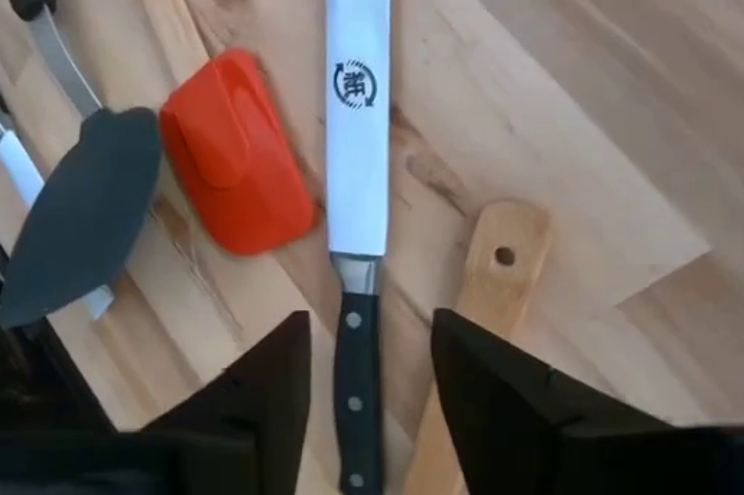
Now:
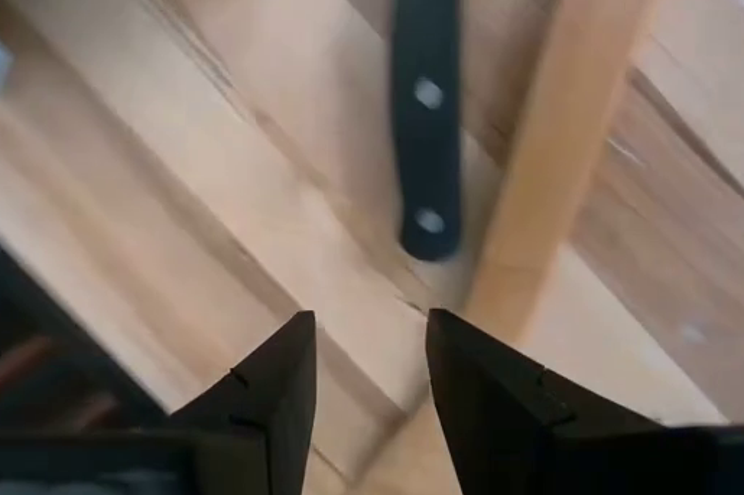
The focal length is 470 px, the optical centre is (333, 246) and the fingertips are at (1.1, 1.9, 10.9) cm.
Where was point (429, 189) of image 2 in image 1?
[358, 461]
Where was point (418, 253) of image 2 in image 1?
out of view
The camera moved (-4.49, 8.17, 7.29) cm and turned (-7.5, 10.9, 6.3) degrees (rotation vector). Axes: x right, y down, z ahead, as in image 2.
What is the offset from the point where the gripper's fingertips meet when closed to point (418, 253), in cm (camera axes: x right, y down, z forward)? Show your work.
Match in image 1: out of view, so can't triangulate
Depth: about 15.6 cm
Right of the camera = (x - centre x) * depth / focal length = (418 - 333) * 15.6 / 470 = 2.8 cm
Down from the camera = (y - centre y) * depth / focal length = (253 - 246) * 15.6 / 470 = 0.2 cm
Offset = (right, down, depth) - fingertips = (2.8, 0.2, 15.6) - (1.1, 1.9, 10.9) = (1.7, -1.7, 4.7) cm
Would closing now pinch that exact spot? no
